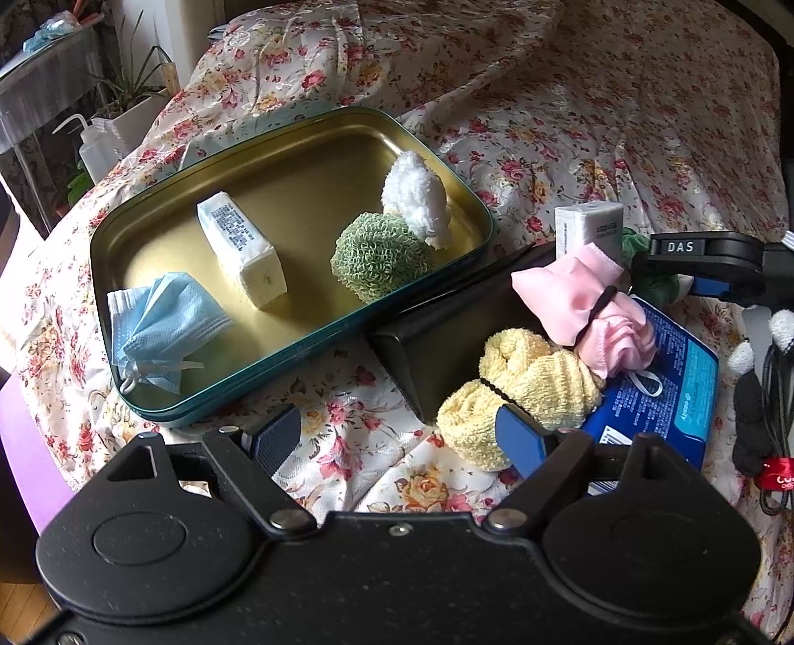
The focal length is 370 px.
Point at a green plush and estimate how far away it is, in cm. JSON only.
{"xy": [378, 256], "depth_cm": 23.3}
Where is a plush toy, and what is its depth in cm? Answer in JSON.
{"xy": [415, 193], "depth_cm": 21.7}
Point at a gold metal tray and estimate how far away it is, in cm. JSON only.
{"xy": [301, 180], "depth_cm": 31.5}
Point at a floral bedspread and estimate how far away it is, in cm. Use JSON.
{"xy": [643, 103], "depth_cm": 49.3}
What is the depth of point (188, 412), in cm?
19.0
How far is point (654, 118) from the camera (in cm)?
46.9
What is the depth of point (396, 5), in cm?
39.7
